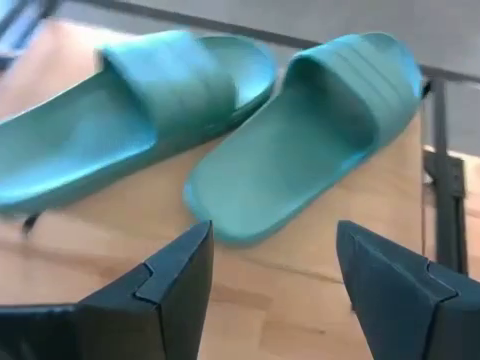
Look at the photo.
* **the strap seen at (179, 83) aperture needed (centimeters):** 10
